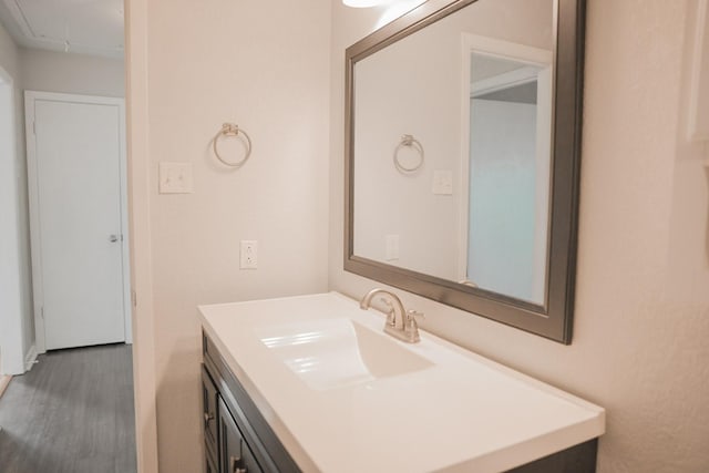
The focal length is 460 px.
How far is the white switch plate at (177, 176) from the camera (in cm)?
167.0
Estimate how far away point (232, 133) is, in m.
1.742
